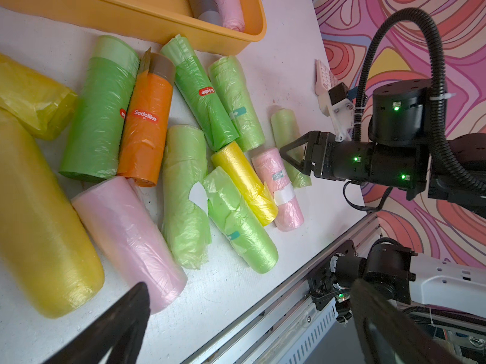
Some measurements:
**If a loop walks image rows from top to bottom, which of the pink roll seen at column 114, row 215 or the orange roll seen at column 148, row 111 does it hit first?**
The orange roll

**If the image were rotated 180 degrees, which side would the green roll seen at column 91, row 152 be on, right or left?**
Right

